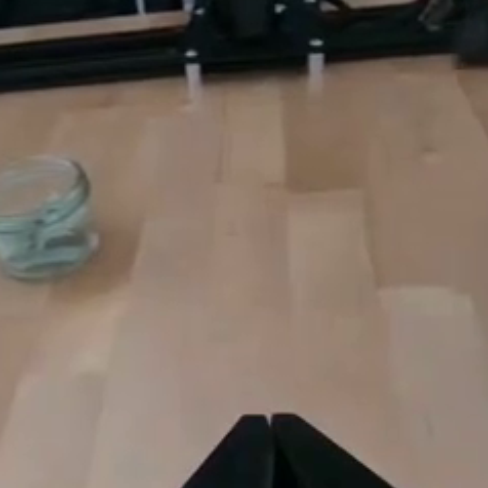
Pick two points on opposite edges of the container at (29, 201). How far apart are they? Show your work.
Physical size ≈ 7.7 cm
Opposite edges: (19, 160), (49, 277)
Size in pixels = √((49 - 19)² + (277 - 160)²) = 121 px
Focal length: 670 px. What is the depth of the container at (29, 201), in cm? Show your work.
Distance = focal length × physical size / size in pixels = 670 × 7.7 / 121 = 42.6 cm
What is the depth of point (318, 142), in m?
0.484
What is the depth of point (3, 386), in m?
0.341
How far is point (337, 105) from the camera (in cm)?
52.3
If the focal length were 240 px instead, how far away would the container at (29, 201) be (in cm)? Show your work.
Distance = focal length × physical size / size in pixels = 240 × 7.7 / 121 = 15.3 cm
